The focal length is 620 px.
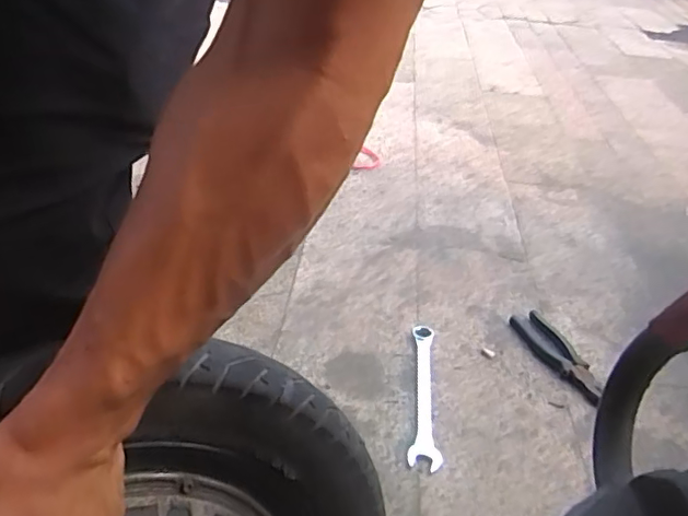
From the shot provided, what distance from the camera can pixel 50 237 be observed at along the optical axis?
0.333 m

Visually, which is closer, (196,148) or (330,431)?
(196,148)

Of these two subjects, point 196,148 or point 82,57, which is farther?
point 82,57

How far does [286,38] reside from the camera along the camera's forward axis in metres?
0.228

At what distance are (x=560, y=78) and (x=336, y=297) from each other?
1247mm

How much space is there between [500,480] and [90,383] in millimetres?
564

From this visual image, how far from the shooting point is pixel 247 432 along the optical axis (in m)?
0.374

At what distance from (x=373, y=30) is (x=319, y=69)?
25 mm

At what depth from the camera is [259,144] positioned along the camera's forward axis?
23.7cm

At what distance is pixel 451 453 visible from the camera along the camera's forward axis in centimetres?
73.1

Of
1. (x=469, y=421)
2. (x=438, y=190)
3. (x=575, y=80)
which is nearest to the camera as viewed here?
(x=469, y=421)

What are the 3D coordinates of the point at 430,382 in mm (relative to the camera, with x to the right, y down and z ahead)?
(115, 164, 816)

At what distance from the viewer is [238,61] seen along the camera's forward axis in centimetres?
24.1

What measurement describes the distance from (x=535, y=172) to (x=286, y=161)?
1185mm

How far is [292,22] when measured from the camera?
0.225m

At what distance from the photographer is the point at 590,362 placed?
2.812ft

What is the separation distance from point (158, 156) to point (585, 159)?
134.0 centimetres

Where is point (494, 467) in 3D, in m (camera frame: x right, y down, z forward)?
(0.178, 0.246, 0.722)

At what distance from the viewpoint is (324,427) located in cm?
39.6

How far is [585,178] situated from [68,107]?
1.225m

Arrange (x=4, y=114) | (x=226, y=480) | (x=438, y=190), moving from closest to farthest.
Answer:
1. (x=4, y=114)
2. (x=226, y=480)
3. (x=438, y=190)

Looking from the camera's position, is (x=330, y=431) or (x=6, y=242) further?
(x=330, y=431)

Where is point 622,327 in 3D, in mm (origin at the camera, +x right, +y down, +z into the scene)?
(424, 106, 925)
